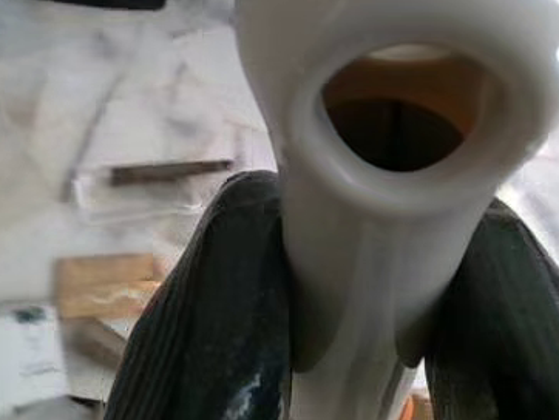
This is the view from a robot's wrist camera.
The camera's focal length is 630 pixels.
farthest of the spot at 133,338 and the spot at 39,352: spot at 39,352
nearer item, the spot at 397,294 vs the spot at 6,156: spot at 397,294
closer to camera (the spot at 68,62 vs the spot at 409,328): spot at 409,328
straight-line distance the spot at 6,156 to the spot at 68,62 (centimeters): 20
sensor-to-spot at 113,50 distance (centimeters): 103
